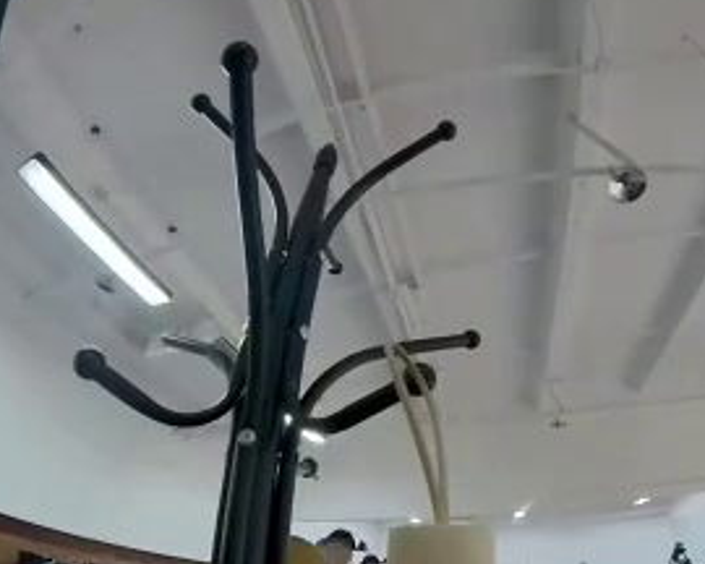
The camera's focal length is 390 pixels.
- camera-to-spot at pixel (x=528, y=455) distance: 404 cm
- stand position in the image: (x=280, y=359)
